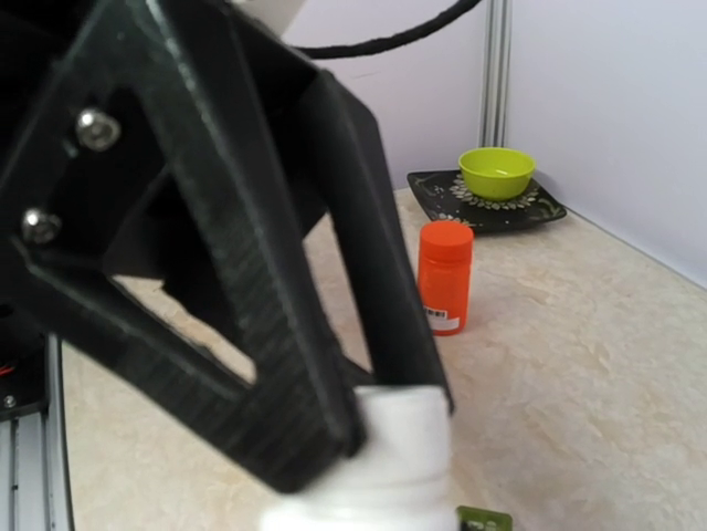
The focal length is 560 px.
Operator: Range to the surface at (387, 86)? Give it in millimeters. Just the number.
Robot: 854
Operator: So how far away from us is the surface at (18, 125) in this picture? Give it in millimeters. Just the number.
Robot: 86
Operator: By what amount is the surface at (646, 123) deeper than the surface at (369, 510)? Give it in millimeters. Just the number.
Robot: 606
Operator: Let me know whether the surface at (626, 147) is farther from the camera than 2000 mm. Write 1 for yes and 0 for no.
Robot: 0
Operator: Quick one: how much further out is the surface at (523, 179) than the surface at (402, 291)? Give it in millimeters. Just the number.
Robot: 676
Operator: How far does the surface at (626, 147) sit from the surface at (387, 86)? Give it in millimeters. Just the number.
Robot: 368
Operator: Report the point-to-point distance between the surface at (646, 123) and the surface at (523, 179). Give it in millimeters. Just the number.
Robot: 188
